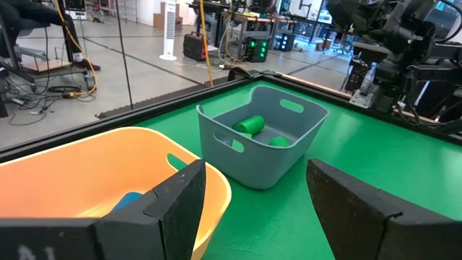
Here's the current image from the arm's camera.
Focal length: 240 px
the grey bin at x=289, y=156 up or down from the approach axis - down
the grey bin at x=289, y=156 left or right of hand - right
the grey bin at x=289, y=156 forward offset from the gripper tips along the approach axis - 0.17 metres
